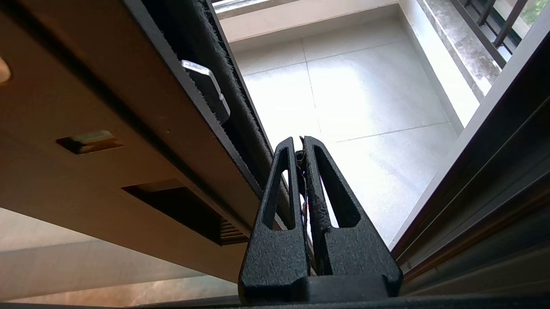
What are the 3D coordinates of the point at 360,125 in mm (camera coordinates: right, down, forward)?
(445, -164, 1474)

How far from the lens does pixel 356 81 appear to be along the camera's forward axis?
161.5 cm

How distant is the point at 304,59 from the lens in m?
1.783

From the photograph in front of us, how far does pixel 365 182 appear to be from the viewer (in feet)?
4.362

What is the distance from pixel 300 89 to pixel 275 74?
215mm

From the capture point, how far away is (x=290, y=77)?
1.733 meters

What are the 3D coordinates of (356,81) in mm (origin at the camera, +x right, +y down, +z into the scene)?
(465, -438, 1615)

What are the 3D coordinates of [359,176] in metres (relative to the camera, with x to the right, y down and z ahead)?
(0.399, 0.096, 1.351)

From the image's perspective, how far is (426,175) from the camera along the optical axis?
4.192ft

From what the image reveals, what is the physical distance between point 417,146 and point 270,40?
1.184 meters

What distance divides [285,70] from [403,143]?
849 mm

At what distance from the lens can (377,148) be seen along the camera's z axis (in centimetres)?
139.5

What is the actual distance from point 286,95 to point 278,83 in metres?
0.109

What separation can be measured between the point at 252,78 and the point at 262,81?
69mm

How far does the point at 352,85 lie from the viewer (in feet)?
5.277

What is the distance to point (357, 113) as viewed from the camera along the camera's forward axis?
59.65 inches

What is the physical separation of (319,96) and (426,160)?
0.670 meters

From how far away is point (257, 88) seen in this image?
174.5 centimetres
